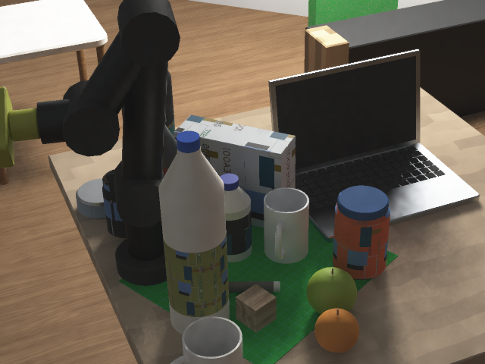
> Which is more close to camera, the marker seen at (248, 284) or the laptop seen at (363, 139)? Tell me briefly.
Looks like the marker.
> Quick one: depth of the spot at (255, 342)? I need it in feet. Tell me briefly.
4.1ft from the camera.
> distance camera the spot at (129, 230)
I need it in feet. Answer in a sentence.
I'd say 4.4ft.
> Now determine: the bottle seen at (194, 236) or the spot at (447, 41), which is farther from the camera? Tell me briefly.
Looks like the spot at (447, 41).
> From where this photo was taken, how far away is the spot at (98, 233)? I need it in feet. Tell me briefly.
Close to 4.9ft.
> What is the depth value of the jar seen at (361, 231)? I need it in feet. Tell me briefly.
Maybe 4.3ft.
